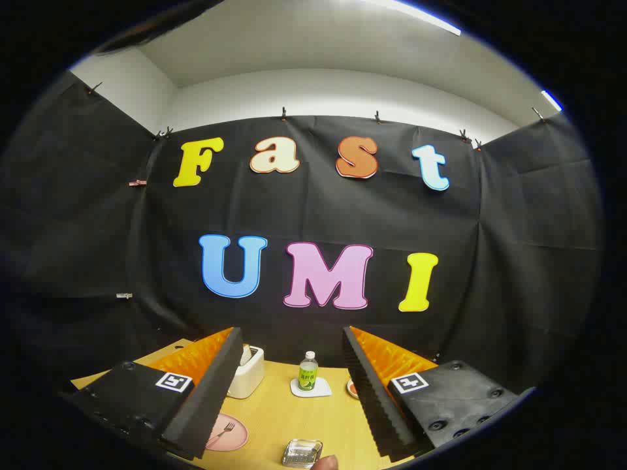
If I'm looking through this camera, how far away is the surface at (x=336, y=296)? That's 86.7 centimeters.
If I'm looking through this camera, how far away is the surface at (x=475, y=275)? That's 80.0 centimeters.
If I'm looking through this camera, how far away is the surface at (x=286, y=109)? That's 107.1 centimeters.
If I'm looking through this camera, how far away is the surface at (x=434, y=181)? That's 90.5 centimeters.
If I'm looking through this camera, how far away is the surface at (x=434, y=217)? That's 88.3 centimeters.
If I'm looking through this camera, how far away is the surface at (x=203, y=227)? That's 94.3 centimeters.
